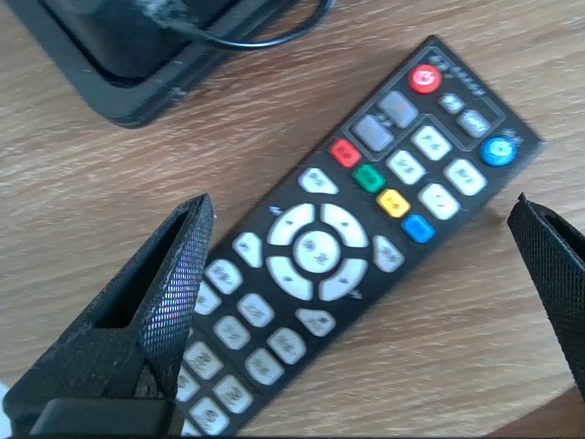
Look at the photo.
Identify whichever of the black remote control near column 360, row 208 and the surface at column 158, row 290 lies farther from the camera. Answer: the black remote control near column 360, row 208
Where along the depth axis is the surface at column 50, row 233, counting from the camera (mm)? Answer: 173 mm
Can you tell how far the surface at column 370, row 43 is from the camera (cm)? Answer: 13.8 cm
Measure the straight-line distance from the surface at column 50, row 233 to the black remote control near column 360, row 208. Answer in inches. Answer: 5.2 in
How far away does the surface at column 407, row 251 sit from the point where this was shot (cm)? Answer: 12.3 cm
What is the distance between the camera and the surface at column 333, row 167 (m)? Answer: 0.128 m
